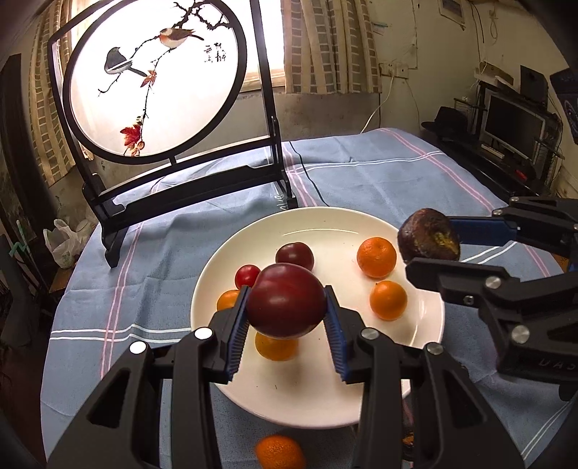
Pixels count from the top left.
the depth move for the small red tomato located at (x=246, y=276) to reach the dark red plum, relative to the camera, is closer
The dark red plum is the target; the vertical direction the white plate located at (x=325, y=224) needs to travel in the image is down.
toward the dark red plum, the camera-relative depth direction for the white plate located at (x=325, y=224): closer
